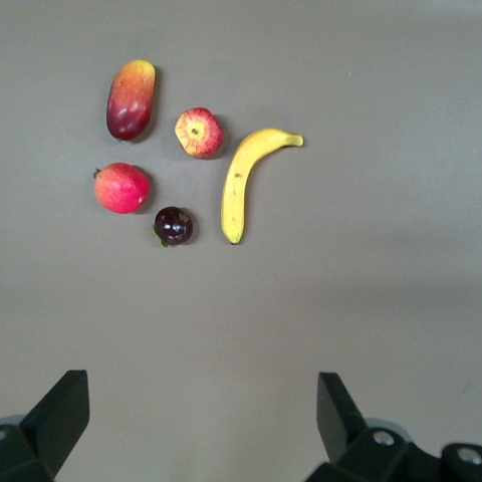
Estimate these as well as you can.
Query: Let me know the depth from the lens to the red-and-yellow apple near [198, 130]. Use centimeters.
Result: Close to 55 cm.
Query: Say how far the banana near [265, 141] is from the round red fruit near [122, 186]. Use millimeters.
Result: My estimate is 222 mm.
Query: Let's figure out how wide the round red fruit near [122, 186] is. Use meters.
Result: Somewhere near 0.08 m.
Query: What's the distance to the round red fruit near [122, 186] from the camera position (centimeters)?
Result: That's 57 cm.
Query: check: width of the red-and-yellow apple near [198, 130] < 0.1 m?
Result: yes
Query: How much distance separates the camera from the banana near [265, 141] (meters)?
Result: Its depth is about 0.57 m.
